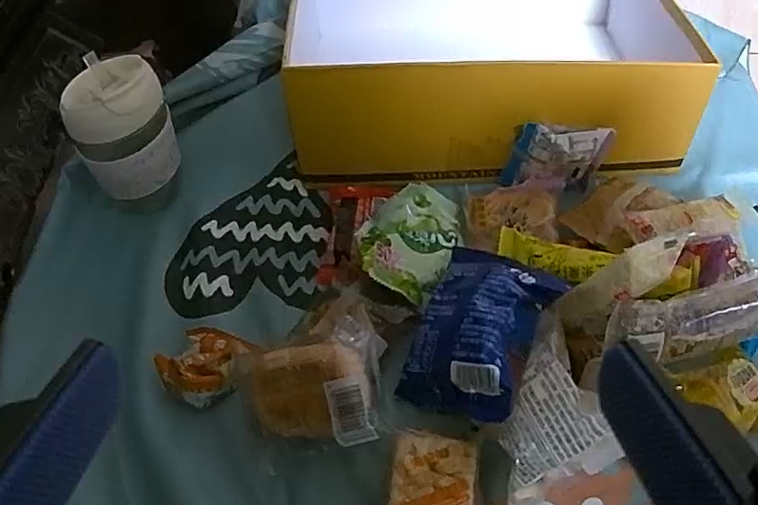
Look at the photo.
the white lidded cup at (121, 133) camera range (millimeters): 398
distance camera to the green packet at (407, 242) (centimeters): 39.3
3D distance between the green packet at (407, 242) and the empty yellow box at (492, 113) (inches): 4.3
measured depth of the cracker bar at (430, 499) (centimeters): 27.5
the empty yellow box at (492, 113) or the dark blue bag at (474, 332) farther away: empty yellow box
